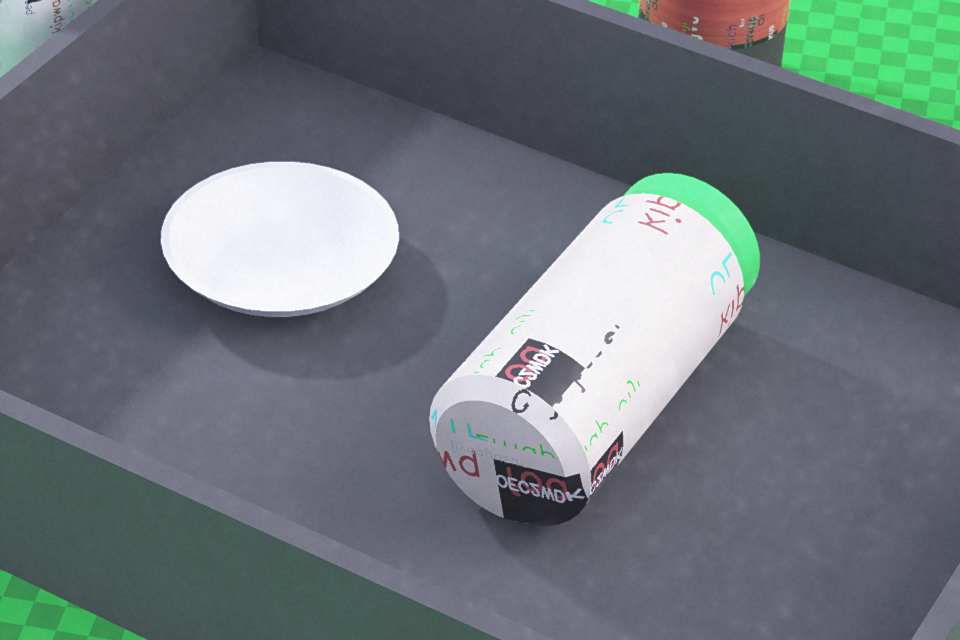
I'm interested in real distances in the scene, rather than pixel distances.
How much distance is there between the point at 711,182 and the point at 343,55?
0.548 feet

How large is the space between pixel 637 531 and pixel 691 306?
8.0 cm

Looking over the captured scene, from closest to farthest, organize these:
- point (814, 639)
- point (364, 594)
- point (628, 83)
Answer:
1. point (364, 594)
2. point (814, 639)
3. point (628, 83)

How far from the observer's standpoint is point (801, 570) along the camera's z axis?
899mm

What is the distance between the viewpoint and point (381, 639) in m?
0.805

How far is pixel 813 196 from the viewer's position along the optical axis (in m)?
1.010

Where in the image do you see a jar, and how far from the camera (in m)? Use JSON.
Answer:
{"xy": [595, 350], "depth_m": 0.891}

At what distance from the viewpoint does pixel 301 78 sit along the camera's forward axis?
1102 mm

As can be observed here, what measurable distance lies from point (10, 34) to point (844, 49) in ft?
1.140

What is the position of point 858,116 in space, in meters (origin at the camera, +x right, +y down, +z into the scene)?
(0.137, -0.074, 0.977)

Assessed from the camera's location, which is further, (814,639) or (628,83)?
(628,83)

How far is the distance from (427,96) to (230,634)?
31.0 centimetres

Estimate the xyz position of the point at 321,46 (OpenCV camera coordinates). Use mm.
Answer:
(-65, -112, 1100)

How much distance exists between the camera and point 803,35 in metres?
1.141

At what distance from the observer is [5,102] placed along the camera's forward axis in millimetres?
969

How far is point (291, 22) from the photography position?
110.1 centimetres

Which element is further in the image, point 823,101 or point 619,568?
point 823,101

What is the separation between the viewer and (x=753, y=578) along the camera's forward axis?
89.6 centimetres
